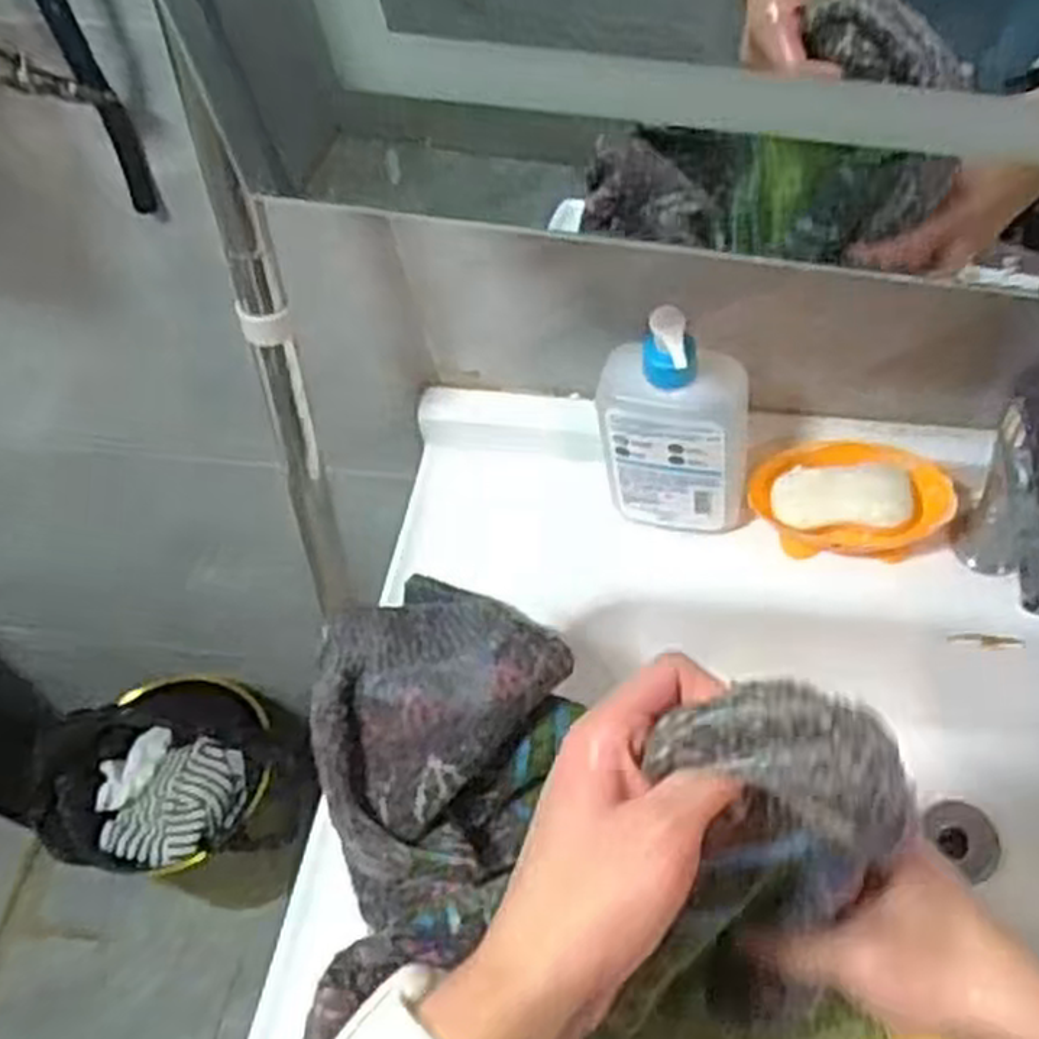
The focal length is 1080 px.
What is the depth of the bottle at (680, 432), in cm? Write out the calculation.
Edge pixels: (672, 305), (672, 530)
Actual size ≈ 14.0 cm
Size in the image = 530 - 305 = 225 px
Distance from the camera = focal length · actual size / size in the image = 1080 · 14.0 / 225 = 67.2 cm
